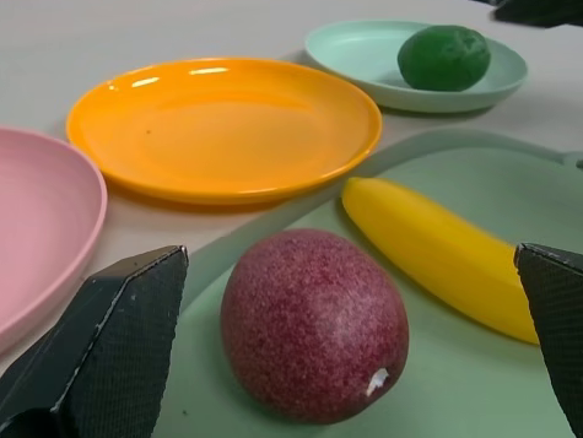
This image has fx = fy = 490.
Query: For this photo, is point (168, 70) or point (199, 391) closer to the camera?
Result: point (199, 391)
Query: For this photo, is point (173, 92) or point (328, 145) closer to the camera?
Result: point (328, 145)
Query: For this photo, is point (406, 120) or point (195, 195) closer to the camera?
Result: point (195, 195)
Query: What's the distance from my viewpoint to point (454, 88)? Use cm. Number only.
Result: 37.9
